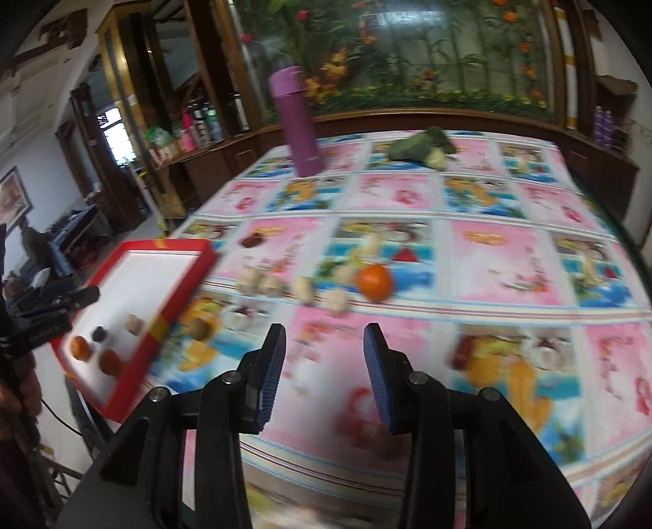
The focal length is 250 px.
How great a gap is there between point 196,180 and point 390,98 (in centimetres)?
142.2

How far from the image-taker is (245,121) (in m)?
1.43

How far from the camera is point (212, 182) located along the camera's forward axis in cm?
158.3

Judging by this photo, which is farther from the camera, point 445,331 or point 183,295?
point 183,295

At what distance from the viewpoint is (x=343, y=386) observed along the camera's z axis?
6.75 inches

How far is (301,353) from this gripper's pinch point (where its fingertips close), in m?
0.08

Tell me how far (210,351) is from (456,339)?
223 mm

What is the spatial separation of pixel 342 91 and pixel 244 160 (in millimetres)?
752

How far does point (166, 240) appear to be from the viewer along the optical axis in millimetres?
346

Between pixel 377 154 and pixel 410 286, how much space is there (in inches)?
14.79

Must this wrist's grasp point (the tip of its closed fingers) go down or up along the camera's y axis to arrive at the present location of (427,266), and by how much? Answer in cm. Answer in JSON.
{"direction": "up", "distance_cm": 3.9}

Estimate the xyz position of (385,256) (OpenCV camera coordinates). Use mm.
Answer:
(68, -13, 266)

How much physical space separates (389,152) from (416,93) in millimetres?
943

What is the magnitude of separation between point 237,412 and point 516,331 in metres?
0.21

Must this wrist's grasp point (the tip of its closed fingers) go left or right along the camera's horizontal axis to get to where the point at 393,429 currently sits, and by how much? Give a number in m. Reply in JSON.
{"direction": "right", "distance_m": 0.021}

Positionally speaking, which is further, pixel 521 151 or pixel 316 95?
pixel 316 95

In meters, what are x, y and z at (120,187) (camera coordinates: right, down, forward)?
(-2.992, -1.193, 2.665)

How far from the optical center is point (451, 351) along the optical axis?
0.17m

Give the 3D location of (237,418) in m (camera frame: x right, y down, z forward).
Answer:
(-0.026, 0.046, 0.065)

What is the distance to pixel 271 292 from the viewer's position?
249mm

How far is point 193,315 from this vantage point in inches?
10.30

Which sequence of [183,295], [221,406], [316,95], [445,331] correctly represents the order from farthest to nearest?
[316,95] > [183,295] > [445,331] > [221,406]

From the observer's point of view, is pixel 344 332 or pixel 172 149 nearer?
pixel 344 332

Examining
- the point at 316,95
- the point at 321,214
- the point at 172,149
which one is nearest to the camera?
the point at 321,214

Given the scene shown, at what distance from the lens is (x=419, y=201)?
13.18 inches

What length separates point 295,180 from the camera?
1.602 feet

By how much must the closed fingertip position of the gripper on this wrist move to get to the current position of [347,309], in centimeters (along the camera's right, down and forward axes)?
(2.1, 0.1, 9.6)
